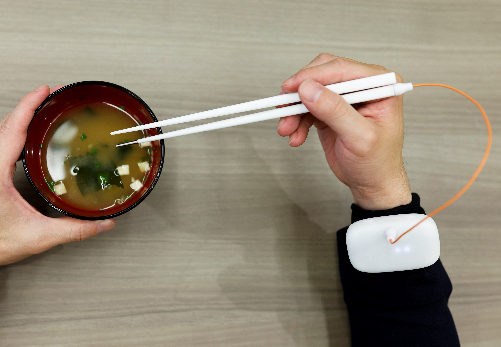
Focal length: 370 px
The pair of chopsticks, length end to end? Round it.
9 inches.

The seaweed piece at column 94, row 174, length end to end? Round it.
2 inches.

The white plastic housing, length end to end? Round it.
3 inches.

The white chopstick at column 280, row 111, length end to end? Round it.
9 inches.

